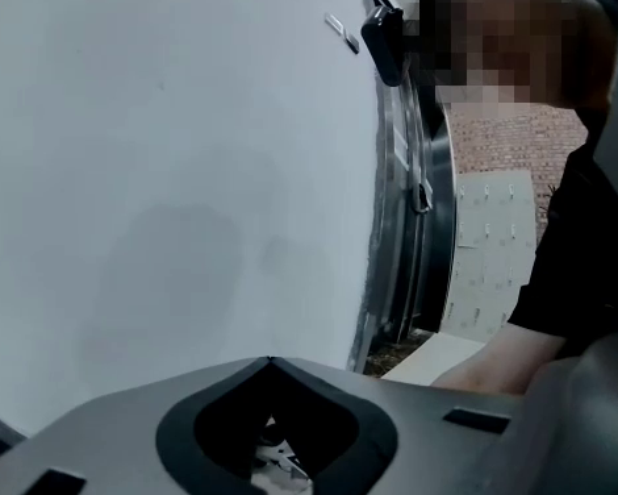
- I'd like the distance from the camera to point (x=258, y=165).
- Close to 12.7 in.
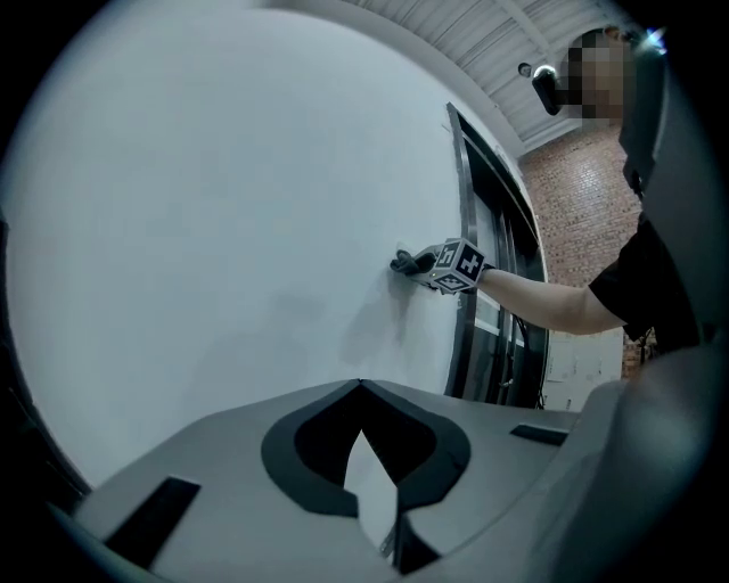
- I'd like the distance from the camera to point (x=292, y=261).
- Close to 13.6 in.
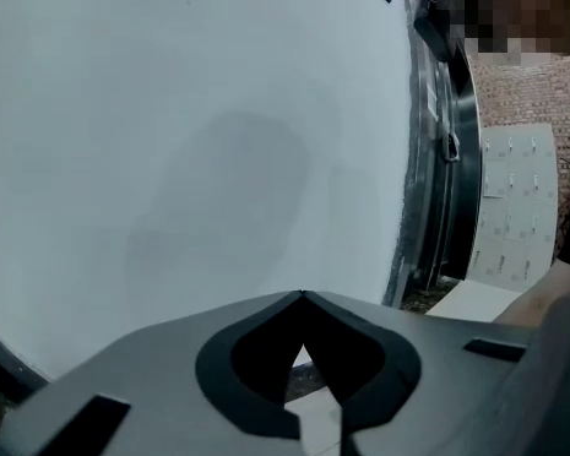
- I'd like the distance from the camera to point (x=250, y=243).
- Close to 10.2 in.
